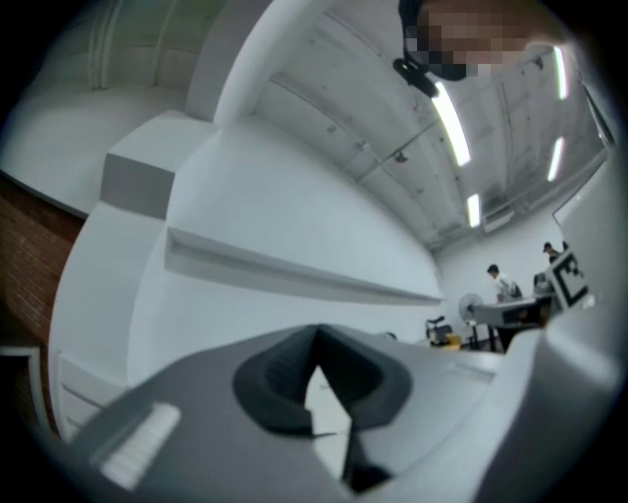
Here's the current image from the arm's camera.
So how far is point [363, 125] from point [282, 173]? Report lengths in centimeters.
Roughly 138.9 cm.

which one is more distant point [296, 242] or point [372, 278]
Point [372, 278] is farther.

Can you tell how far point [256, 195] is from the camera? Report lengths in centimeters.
That's 82.3 cm.

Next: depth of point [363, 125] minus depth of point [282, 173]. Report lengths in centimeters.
Point [363, 125] is 43.1 cm farther back.

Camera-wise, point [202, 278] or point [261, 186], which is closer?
Point [202, 278] is in front.

